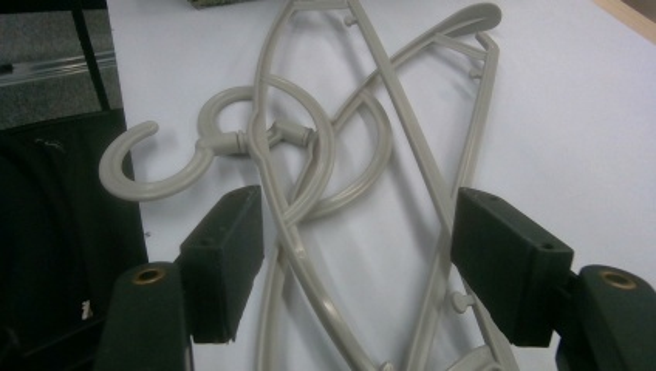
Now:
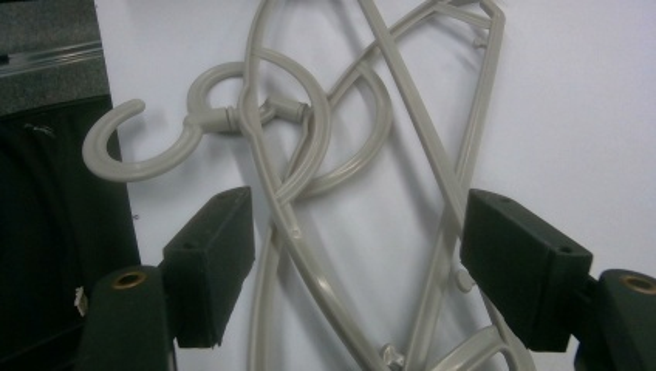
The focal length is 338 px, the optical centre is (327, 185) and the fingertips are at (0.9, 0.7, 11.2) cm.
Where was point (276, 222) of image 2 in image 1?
[282, 242]
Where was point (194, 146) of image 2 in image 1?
[205, 168]
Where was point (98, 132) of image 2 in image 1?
[113, 152]
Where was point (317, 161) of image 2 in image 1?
[322, 184]
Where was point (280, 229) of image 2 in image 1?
[286, 249]
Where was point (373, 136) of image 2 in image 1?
[374, 161]
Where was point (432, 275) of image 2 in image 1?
[429, 296]
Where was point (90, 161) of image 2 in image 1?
[106, 180]
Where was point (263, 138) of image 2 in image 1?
[270, 159]
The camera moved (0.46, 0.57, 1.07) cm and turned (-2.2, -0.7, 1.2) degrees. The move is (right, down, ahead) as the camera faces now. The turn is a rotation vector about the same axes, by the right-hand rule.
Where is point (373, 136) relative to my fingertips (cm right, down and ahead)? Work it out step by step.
Same point in image 1: (374, 161)
Lens distortion: small
Without the rotation = (374, 161) rotated by (2.2, 0.7, -1.2) degrees = (378, 147)
Parallax in y = 147 - 136 = 11 px
Pixels from centre = 147 - 185 = -38 px
Depth = (focal length * move down - pixels from centre * move ahead) / parallax = (338 * 0.57 - (-38) * 1.07) / 11 = (192.66 - (-40.66)) / 11 = 233.32 / 11 = 21.2 cm
Right of the camera = (x - centre x) * depth / focal length = (373 - 327) * 21.2 / 338 = 2.9 cm
Down from the camera = (y - centre y) * depth / focal length = (136 - 185) * 21.2 / 338 = -3.1 cm
Offset = (right, down, depth) - fingertips = (2.9, -3.1, 21.2) - (0.9, 0.7, 11.2) = (2.0, -3.8, 10.0) cm
If I closed now, would that point be between the fingertips? no
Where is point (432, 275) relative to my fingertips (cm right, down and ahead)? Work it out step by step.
Same point in image 1: (429, 296)
Lens distortion: small
Without the rotation = (429, 296) rotated by (2.2, 0.7, -1.2) degrees = (434, 280)
Parallax in y = 280 - 275 = 5 px, too small to triangulate
Depth ≈ 16.9 cm
Right of the camera = (x - centre x) * depth / focal length = (432 - 327) * 16.9 / 338 = 5.2 cm
Down from the camera = (y - centre y) * depth / focal length = (275 - 185) * 16.9 / 338 = 4.5 cm
Offset = (right, down, depth) - fingertips = (5.2, 4.5, 16.9) - (0.9, 0.7, 11.2) = (4.3, 3.8, 5.7) cm
If I closed now, would that point be between the fingertips? no
